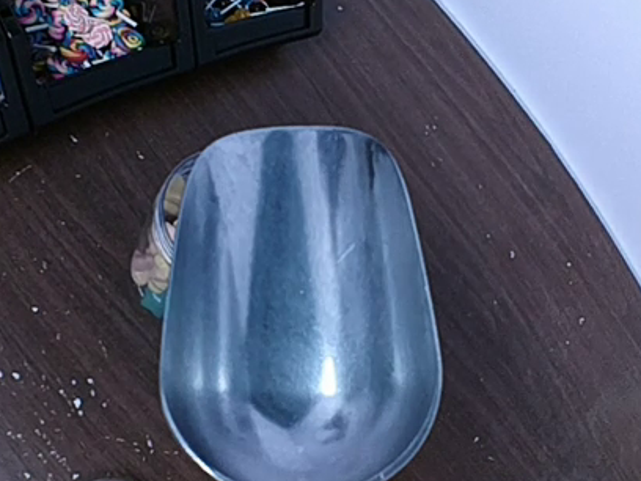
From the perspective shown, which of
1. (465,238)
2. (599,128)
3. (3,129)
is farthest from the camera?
(599,128)

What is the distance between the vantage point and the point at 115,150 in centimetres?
33.9

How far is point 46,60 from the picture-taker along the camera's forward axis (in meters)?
0.312

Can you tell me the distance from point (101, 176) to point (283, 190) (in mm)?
229

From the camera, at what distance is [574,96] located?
52.7 centimetres

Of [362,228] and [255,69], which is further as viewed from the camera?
[255,69]

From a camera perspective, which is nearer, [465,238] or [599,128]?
[465,238]

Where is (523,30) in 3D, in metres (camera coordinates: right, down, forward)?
(0.224, -0.229, 0.525)

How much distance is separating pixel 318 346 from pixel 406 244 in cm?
3.3

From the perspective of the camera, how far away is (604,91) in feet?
1.640

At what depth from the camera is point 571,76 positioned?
51.6cm

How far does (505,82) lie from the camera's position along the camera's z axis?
21.82 inches

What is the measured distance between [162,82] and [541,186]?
38.5 cm

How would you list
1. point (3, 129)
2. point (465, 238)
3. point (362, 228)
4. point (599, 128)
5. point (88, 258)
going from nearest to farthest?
1. point (362, 228)
2. point (3, 129)
3. point (88, 258)
4. point (465, 238)
5. point (599, 128)

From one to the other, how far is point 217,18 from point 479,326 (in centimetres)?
32.9

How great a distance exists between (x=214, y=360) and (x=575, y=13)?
52.7 cm

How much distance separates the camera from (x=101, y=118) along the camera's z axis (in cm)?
34.0

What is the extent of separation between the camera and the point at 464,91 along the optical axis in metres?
0.514

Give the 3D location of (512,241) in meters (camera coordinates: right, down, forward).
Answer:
(0.180, 0.001, 0.479)

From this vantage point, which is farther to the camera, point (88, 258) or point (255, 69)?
point (255, 69)

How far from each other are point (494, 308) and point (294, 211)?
345mm

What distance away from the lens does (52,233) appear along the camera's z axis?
0.304m

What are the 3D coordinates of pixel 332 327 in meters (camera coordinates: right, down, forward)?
(0.003, 0.021, 0.128)
